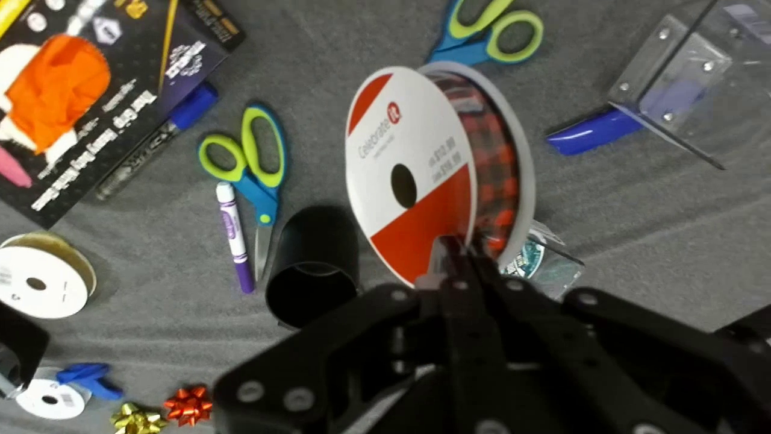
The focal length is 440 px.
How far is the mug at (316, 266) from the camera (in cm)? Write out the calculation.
Real size ≈ 7.9 cm
Opposite edges: (271, 266), (358, 266)
Size in pixels = 358 - 271 = 87 px
Depth = focal length × real size / size in pixels = 440 × 7.9 / 87 = 40.0 cm
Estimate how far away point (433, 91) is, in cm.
16.4
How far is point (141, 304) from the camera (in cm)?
52.6
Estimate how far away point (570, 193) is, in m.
0.471
